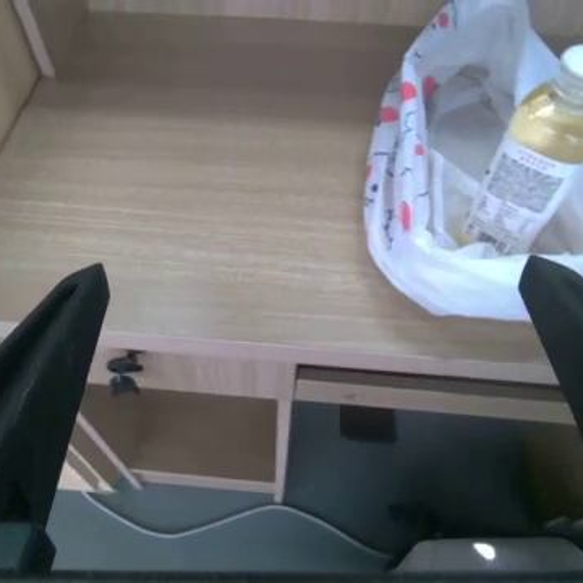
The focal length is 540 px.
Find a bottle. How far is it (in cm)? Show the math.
Position in the image: (559, 127)
Endpoints: (507, 132), (577, 167)
Apparent size = sqrt((577 - 507)^2 + (167 - 132)^2) = 78 px
True size ≈ 5.0 cm
Distance = focal length * true size / apparent size = 540 * 5.0 / 78 = 34.6 cm
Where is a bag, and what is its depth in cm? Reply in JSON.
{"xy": [480, 59], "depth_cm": 54.7}
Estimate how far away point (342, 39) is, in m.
0.636
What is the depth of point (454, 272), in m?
0.367
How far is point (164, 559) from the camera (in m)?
0.953
